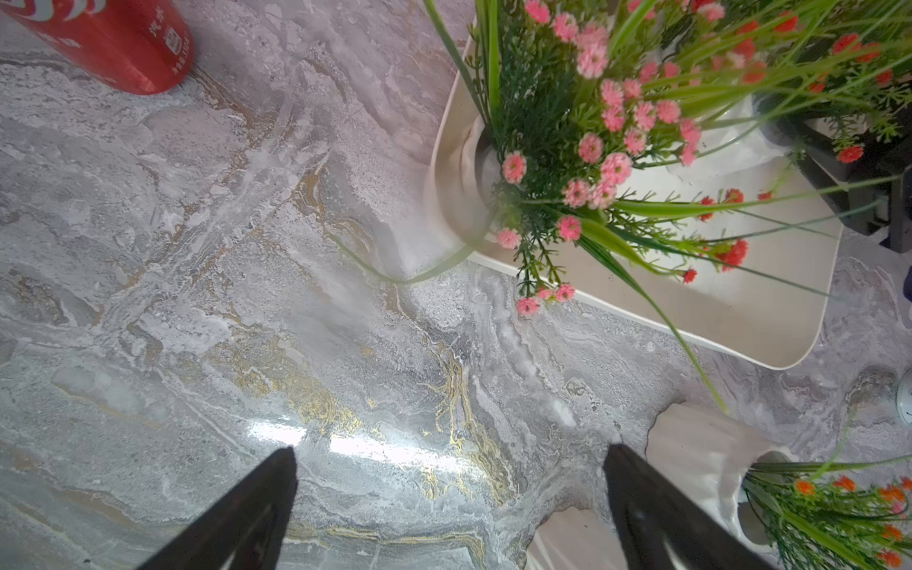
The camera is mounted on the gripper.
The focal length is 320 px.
If every pixel's y is replaced by the image height minus y, which side of the red can near column 128, row 40 does the pink plant near column 514, row 163 land on, left or right?

right

Seen from the wrist camera, if a straight sideways move brings the gripper against the red can near column 128, row 40, which side of the red can near column 128, row 40, left or right, gets touched?

right

